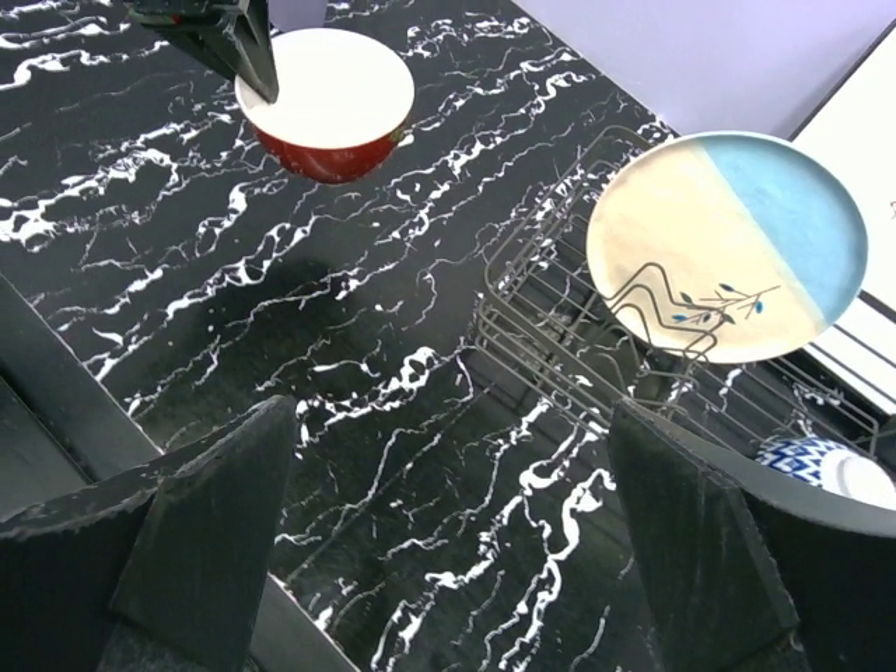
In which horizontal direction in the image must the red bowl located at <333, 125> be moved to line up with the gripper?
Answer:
Right
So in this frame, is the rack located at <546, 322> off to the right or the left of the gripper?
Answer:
Right
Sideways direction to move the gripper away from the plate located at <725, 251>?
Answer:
Left
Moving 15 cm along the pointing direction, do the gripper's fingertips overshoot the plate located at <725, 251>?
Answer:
No
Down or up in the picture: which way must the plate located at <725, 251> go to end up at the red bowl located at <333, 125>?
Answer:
Up
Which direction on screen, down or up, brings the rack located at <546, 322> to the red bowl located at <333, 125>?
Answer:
Up
